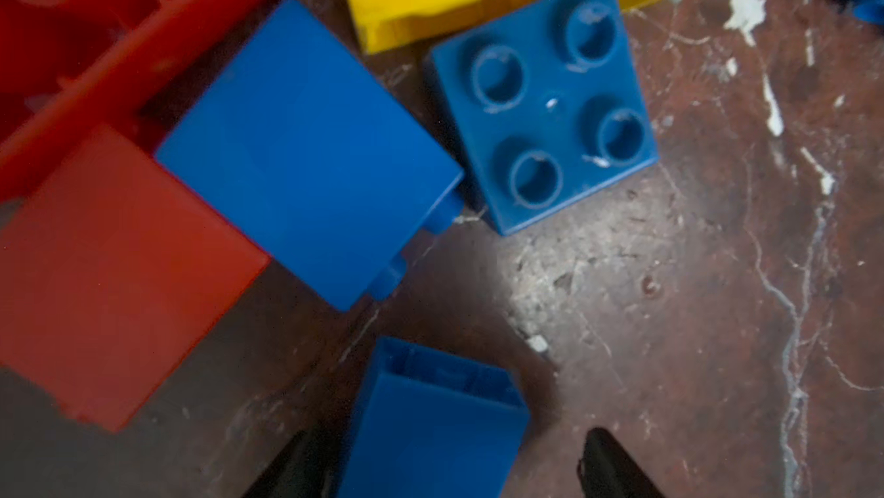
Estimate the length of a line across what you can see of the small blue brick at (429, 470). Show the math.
Actual size ≈ 3.3 cm
Endpoints: (343, 446), (500, 491)
Apparent size = √((500 - 343)² + (491 - 446)²) = 163 px
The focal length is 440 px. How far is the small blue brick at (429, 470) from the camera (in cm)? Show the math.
Distance = focal length · actual size / apparent size = 440 · 3.3 / 163 = 8.9 cm
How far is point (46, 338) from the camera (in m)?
0.070
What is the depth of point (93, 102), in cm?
6.1
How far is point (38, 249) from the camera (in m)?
0.067
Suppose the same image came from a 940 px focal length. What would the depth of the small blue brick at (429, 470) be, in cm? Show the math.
Distance = focal length · actual size / apparent size = 940 · 3.3 / 163 = 19.0 cm
